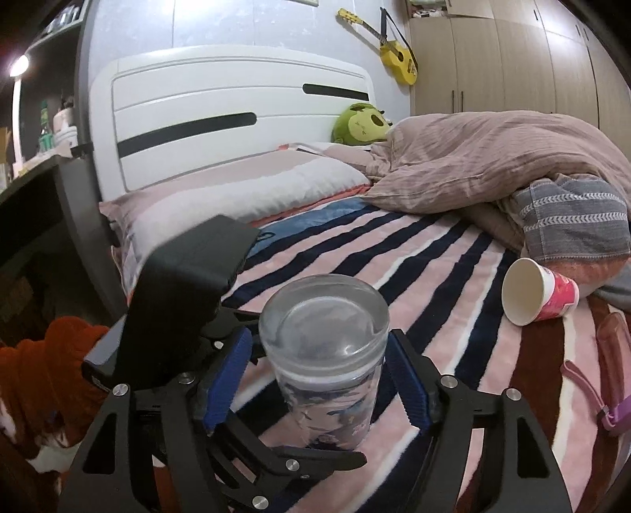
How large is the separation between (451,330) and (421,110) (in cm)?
218.1

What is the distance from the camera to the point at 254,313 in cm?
19.3

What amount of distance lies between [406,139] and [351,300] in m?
0.752

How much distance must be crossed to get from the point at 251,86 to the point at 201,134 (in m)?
0.291

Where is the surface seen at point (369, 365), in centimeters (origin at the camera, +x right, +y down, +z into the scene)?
(2.3, 4.1, 9.6)

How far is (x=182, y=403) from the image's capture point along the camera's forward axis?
0.061m

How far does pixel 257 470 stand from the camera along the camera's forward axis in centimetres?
8.1

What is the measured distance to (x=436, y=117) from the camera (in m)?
0.604

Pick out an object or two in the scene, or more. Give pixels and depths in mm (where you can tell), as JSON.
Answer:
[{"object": "white headboard", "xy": [236, 106], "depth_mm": 724}, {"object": "rumpled duvet", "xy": [492, 157], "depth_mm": 368}, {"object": "pink paper cup", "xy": [540, 292]}]

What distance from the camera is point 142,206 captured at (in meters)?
0.393

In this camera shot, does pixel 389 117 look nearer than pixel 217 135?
No

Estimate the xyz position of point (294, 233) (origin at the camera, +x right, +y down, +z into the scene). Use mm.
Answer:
(-37, -67, 454)

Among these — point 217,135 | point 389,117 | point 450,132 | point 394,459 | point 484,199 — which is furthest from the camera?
point 389,117

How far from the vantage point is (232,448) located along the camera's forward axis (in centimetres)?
8.8

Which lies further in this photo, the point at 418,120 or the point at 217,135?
the point at 217,135

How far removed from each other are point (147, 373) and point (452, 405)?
0.111 meters

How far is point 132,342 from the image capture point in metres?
0.067

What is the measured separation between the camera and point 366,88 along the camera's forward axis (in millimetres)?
1152
